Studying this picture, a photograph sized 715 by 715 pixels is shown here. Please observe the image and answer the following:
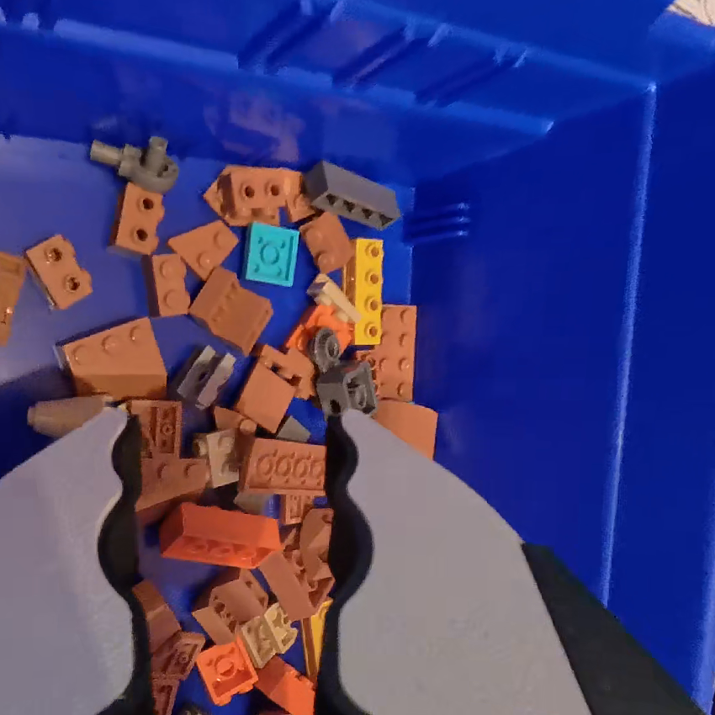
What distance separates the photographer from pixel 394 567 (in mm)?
88

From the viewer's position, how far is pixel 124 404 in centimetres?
17.9

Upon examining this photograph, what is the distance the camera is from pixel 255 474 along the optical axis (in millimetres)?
191

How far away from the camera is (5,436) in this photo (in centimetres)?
16.2

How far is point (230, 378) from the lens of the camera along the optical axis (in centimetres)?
20.2

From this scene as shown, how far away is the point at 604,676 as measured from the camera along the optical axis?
0.076 m

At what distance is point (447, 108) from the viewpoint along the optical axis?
0.184 m

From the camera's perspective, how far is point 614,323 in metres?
0.190

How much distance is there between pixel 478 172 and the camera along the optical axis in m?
0.222
